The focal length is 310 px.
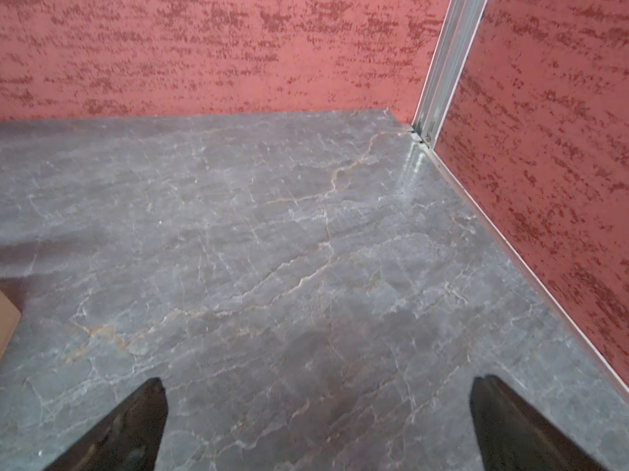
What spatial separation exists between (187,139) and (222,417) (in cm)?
30.6

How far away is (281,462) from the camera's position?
0.610 feet

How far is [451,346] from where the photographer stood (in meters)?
0.242

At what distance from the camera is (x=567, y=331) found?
25.6 centimetres

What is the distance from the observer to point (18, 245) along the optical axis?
265mm

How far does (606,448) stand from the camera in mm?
205

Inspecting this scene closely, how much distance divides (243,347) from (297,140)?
26.7 centimetres

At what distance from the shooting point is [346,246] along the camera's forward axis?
0.299m

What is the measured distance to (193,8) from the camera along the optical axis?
1.157ft

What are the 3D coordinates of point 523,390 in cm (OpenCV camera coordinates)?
(14.7, 10.1, 22.5)

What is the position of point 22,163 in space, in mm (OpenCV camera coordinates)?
(-306, -72, 332)

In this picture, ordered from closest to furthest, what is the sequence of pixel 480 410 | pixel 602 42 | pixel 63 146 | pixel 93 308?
pixel 480 410, pixel 93 308, pixel 602 42, pixel 63 146

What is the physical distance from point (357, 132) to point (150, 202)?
10.95 inches

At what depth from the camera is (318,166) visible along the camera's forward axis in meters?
0.378

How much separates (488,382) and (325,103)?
44.1cm

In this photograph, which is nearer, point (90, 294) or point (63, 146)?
point (90, 294)

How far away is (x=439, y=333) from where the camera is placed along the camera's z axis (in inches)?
9.73

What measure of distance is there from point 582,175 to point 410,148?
0.188 meters

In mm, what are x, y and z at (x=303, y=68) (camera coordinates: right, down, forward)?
(-16, -217, 426)

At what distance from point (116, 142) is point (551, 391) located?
0.472 meters

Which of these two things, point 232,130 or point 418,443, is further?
point 232,130

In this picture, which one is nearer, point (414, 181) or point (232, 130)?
point (414, 181)

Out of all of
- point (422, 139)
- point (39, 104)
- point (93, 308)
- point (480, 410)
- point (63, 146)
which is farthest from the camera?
point (422, 139)
